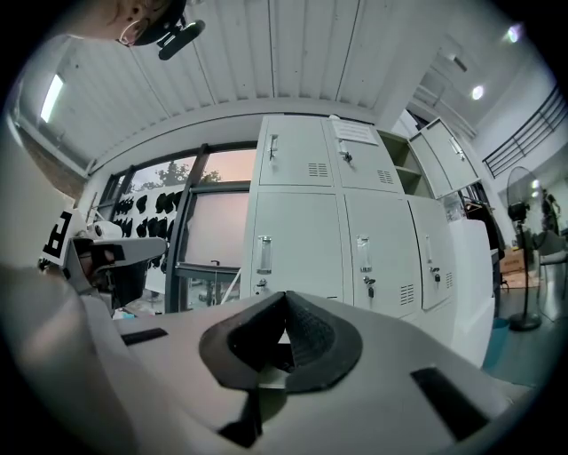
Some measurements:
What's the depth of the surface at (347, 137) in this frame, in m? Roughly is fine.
0.53 metres.
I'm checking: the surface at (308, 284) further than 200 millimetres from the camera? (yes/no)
yes
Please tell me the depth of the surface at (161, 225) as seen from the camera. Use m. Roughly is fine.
The surface at (161, 225) sits about 1.19 metres away.
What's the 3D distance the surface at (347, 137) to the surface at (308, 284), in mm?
I'd say 645 millimetres.
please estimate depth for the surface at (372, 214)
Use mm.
Maybe 412 millimetres.
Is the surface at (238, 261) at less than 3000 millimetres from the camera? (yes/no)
yes
